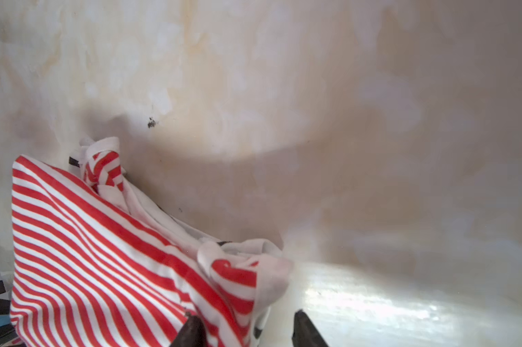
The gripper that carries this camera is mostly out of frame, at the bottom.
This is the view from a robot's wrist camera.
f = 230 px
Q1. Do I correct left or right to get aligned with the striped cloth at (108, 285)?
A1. Left, as far as I can tell.

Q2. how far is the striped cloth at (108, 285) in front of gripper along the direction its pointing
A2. 34 mm or so.

